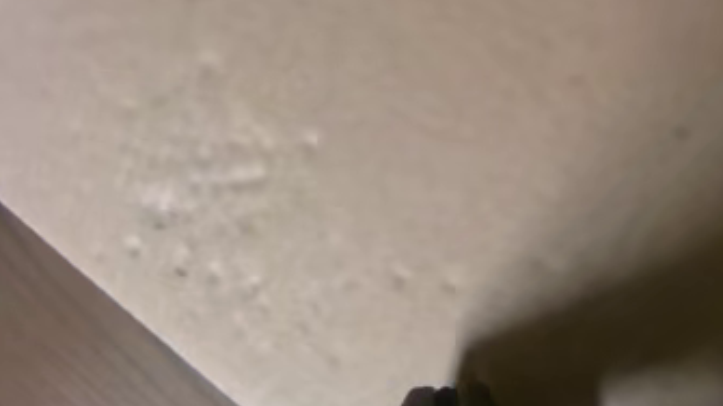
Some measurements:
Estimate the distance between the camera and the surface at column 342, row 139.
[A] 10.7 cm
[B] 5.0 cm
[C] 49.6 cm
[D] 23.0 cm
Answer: [A]
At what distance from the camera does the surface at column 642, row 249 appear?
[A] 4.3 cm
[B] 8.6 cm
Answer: [B]
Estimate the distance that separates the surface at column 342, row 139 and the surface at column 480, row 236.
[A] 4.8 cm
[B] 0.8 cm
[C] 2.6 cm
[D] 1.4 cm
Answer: [C]
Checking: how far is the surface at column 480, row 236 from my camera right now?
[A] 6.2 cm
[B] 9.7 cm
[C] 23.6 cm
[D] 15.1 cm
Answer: [B]
